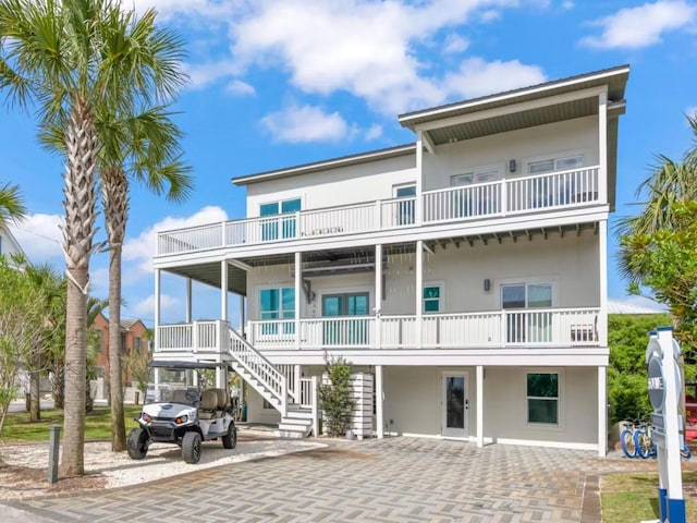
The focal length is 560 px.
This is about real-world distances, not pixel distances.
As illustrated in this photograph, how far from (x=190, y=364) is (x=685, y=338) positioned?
9.76m

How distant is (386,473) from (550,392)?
6.78 m

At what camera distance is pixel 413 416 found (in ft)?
55.5

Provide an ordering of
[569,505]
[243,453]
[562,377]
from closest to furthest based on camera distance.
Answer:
[569,505] < [243,453] < [562,377]

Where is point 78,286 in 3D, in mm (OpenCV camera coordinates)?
(-4727, 430, 9789)

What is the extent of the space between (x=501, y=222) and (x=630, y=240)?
6.09 metres

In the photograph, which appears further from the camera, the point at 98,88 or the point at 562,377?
the point at 562,377

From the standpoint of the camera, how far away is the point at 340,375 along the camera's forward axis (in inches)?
621

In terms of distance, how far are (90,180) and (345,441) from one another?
361 inches

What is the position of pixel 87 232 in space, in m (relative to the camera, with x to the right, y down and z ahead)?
(-4.66, -0.52, 9.98)

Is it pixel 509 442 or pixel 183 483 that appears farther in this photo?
pixel 509 442

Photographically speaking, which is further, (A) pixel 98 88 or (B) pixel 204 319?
(B) pixel 204 319

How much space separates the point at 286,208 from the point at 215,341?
5803 mm

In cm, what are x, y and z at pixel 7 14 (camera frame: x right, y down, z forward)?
(-541, -391, 884)

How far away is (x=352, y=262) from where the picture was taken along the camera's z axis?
18.6 m

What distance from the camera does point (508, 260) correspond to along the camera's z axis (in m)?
16.3

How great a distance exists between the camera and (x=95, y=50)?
9.37m

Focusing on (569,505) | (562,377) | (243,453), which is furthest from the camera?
(562,377)

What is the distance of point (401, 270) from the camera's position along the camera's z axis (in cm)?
1797

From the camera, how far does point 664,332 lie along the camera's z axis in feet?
21.4

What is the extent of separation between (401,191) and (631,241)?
10271mm

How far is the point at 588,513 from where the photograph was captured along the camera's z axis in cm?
771

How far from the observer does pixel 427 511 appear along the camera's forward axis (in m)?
7.83
